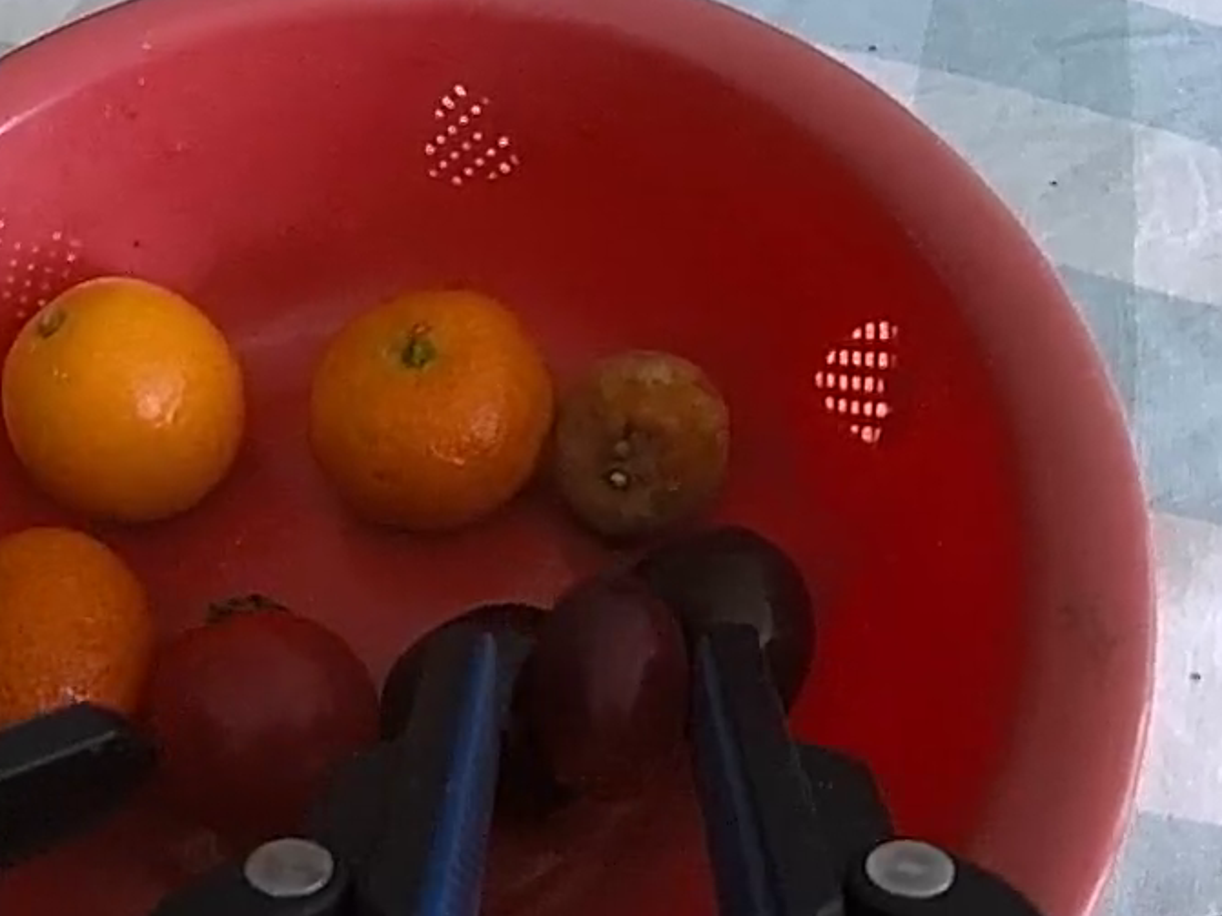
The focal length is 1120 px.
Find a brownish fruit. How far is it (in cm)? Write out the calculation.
Location: (640, 423)
Opposite edges: (554, 446), (729, 446)
Span in the image = 729 - 554 = 175 px
True span: about 2.6 cm
Distance = focal length * true span / span in the image = 1120 * 2.6 / 175 = 16.6 cm
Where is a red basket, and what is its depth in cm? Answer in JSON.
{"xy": [295, 144], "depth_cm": 18.8}
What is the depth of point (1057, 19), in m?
0.261
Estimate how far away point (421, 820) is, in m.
0.089
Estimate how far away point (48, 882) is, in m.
0.138
